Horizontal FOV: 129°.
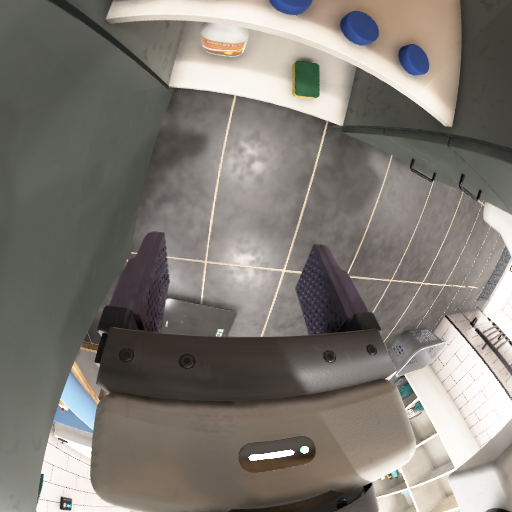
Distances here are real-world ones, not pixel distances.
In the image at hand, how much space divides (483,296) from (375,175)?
2082 millimetres

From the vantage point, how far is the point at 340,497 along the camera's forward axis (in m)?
0.031

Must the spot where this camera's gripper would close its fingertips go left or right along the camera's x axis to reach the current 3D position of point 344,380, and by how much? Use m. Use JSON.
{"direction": "right", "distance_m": 0.037}

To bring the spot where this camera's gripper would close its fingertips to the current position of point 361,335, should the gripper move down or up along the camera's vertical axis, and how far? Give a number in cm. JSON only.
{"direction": "down", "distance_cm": 2.4}

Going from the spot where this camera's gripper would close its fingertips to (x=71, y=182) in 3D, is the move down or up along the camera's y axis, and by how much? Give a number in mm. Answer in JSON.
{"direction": "up", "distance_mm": 94}

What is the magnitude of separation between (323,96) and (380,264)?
763 millimetres

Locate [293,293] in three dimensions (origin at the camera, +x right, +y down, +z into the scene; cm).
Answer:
(15.8, 15.8, 94.3)

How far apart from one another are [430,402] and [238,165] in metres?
1.923

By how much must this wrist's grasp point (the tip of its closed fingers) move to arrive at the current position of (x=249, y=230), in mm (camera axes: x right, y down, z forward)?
(-12, -91, 642)

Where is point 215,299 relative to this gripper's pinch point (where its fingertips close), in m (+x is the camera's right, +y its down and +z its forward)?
(-0.153, 0.171, 0.767)

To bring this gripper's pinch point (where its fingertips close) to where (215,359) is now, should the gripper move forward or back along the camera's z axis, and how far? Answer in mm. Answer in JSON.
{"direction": "back", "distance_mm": 72}

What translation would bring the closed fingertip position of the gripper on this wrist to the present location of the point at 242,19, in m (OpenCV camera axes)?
(-0.003, -0.245, 0.010)

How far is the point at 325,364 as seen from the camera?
6.2 cm

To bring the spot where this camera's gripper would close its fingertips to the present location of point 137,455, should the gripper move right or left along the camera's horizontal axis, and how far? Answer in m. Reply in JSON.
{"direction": "left", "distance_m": 0.016}

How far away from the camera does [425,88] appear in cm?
18.9

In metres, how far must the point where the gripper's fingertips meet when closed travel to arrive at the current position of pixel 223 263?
0.700

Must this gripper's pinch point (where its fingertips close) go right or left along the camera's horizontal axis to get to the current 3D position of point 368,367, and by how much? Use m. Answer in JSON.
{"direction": "right", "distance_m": 0.048}

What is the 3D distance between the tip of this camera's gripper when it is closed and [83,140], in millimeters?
251

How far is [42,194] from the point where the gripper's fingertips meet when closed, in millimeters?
217

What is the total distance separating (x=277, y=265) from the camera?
861 mm
